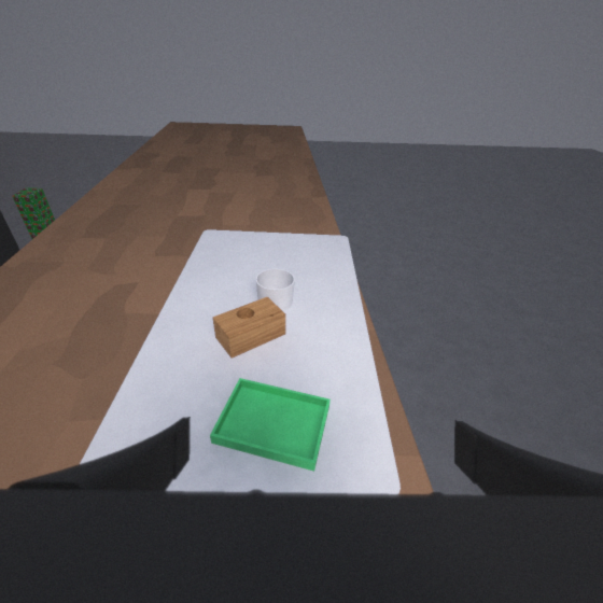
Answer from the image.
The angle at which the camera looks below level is 37 degrees.
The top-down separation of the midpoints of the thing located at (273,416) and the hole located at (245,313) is 6 inches.
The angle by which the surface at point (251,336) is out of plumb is 0 degrees.
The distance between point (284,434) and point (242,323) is 7 inches.
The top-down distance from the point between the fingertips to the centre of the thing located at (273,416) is 7 inches.
